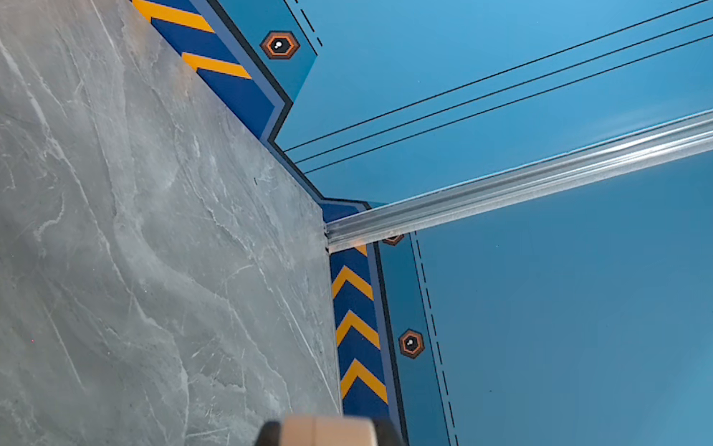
The point at column 107, row 431 is how far from the camera? Answer: 0.346 m
The point at column 90, row 26 is how far from the camera? Answer: 0.409 m
The point at column 332, row 1 is how far from the camera? Answer: 0.518 m
The point at column 261, row 116 is how far from the camera? Answer: 0.666 m
The point at column 618, row 367 is how far from the camera? Answer: 0.755 m
The point at column 464, row 177 is how far from the camera? Answer: 0.890 m
